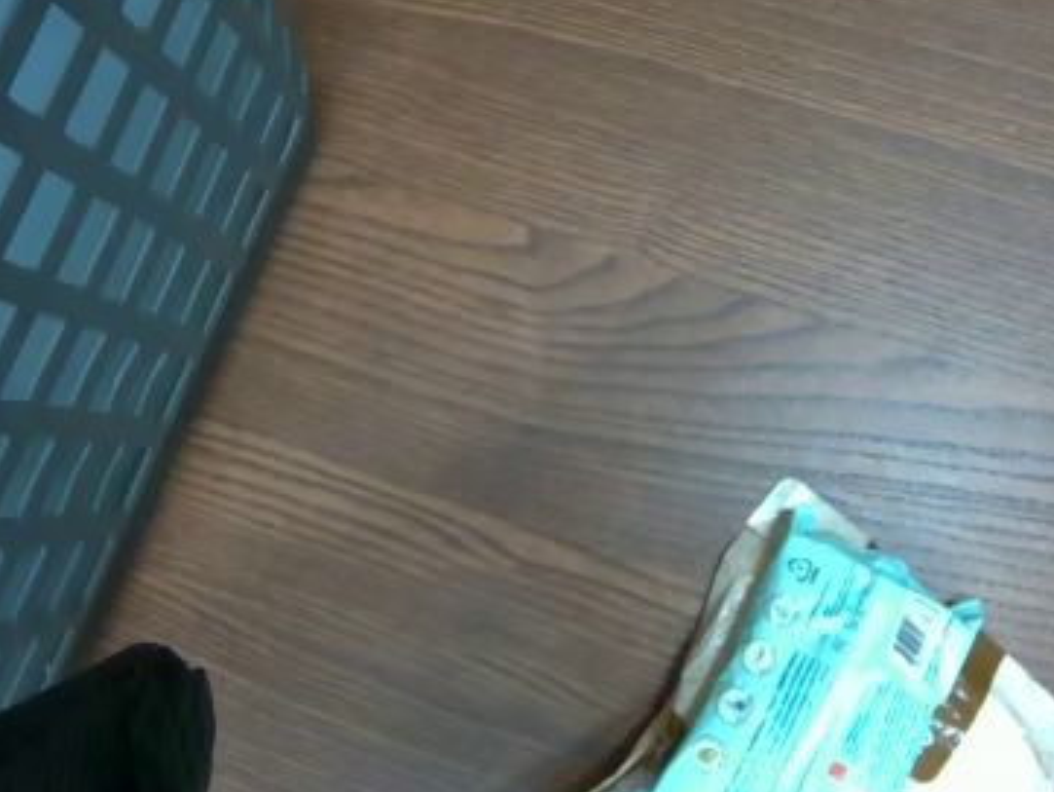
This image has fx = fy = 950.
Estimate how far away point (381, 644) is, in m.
0.392
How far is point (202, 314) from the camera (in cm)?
35.6
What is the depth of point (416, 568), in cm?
39.6
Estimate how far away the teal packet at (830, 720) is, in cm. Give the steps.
Actual size ≈ 7.6 cm
Endpoints: (722, 664), (913, 764)
Size in the image = √((913 - 722)² + (764 - 664)²) = 216 px
Distance = focal length × actual size / size in the image = 950 × 7.6 / 216 = 33.4 cm
